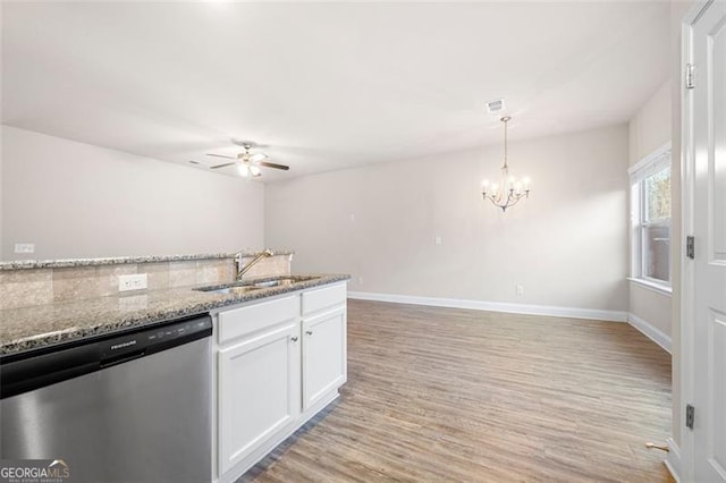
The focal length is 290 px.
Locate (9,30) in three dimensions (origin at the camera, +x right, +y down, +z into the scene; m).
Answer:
(-2.64, -1.58, 2.18)

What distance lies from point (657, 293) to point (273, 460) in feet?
13.6

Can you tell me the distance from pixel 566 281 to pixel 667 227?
137 cm

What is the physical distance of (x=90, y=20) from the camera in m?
2.11

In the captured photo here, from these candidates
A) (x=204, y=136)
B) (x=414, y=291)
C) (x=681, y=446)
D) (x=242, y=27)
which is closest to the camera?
(x=681, y=446)

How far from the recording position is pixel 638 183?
3840 millimetres

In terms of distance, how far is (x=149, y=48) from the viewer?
2391 millimetres

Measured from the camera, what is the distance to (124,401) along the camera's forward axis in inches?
39.3

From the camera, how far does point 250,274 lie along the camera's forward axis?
231cm

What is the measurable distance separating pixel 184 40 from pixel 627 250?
5.61m

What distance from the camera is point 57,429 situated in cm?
85

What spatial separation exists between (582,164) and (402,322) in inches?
139

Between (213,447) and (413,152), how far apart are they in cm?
494

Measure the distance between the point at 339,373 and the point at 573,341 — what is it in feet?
9.31

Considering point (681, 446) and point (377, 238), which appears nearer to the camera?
point (681, 446)

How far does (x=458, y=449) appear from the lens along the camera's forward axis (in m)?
1.64

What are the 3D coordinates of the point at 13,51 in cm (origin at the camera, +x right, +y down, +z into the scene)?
(-290, -157, 242)

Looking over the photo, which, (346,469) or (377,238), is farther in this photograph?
(377,238)

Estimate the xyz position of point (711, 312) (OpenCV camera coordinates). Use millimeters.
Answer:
(1458, 296, 1220)

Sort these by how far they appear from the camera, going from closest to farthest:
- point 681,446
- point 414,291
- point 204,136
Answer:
point 681,446
point 204,136
point 414,291

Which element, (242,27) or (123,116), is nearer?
(242,27)

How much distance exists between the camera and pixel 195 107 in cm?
340

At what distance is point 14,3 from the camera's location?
1.95 m
